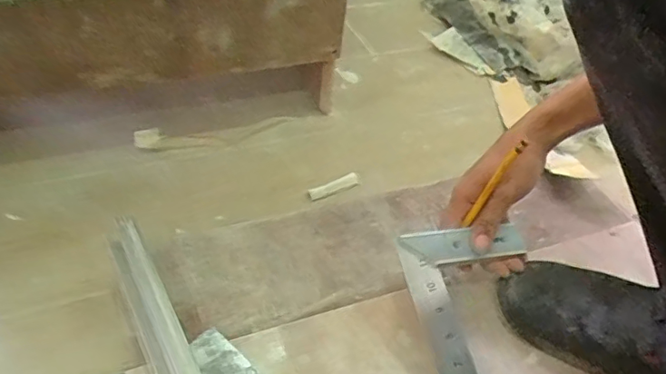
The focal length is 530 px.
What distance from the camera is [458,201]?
1.792 ft

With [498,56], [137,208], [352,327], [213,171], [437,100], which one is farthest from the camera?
[498,56]

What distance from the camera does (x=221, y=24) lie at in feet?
2.149

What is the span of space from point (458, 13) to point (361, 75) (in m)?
0.346

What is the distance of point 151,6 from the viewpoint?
0.613 meters

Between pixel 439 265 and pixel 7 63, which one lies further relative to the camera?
pixel 7 63

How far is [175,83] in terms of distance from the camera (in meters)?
0.758

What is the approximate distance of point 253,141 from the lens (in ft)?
2.652

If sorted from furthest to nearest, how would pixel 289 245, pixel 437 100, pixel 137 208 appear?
pixel 437 100 → pixel 137 208 → pixel 289 245

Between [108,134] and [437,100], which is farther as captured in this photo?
[437,100]

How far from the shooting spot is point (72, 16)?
59.0 cm

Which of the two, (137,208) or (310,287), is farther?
(137,208)

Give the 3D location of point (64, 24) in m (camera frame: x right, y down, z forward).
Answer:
(-0.301, -0.182, 0.595)

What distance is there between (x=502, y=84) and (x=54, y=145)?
0.781m

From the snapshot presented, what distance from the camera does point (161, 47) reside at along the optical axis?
0.650 m

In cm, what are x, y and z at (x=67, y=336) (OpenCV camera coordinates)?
(-27.6, 15.5, 55.1)

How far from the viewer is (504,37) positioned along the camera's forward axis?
1.065m

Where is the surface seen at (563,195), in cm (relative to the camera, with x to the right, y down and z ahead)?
(30.8, 1.1, 70.5)

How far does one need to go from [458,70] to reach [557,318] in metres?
0.618

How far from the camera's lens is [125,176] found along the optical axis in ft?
2.353

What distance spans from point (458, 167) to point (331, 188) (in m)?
0.208

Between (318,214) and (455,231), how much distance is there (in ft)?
0.555

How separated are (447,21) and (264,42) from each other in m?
0.598
